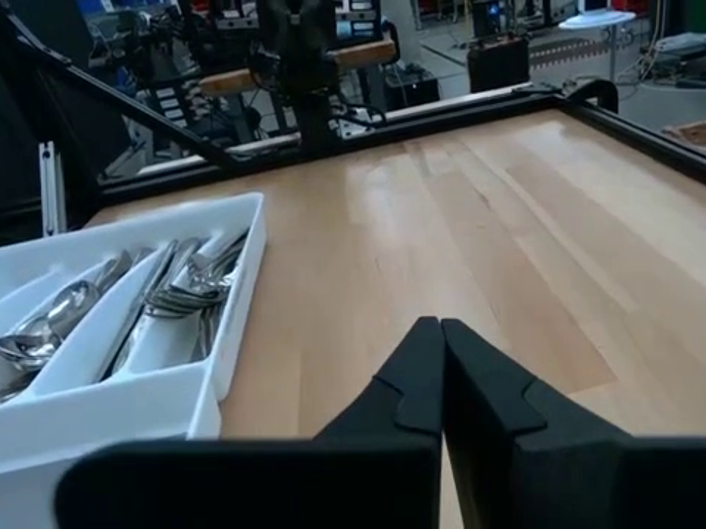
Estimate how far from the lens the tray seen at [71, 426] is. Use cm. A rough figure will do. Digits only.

30

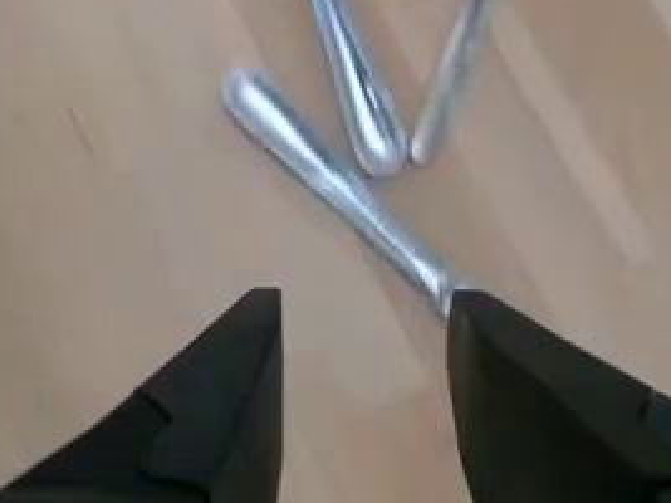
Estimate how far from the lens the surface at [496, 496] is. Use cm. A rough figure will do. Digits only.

9

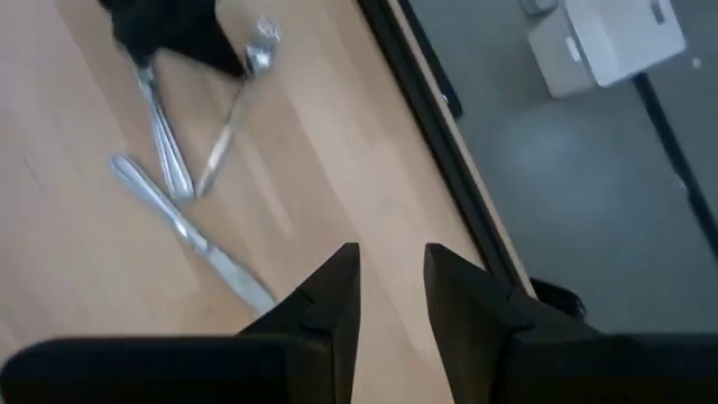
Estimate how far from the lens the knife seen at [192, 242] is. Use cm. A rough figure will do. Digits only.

31

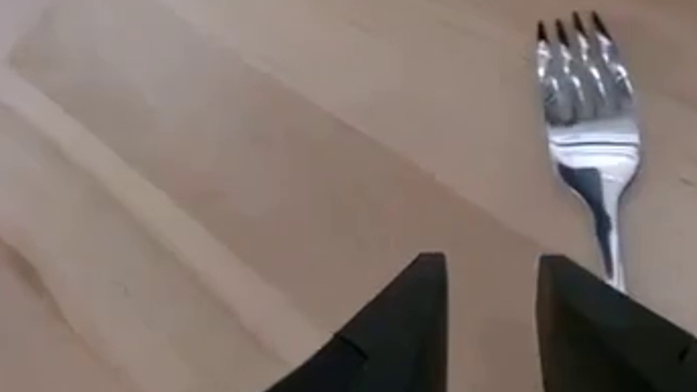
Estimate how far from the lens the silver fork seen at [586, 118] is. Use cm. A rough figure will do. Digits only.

16

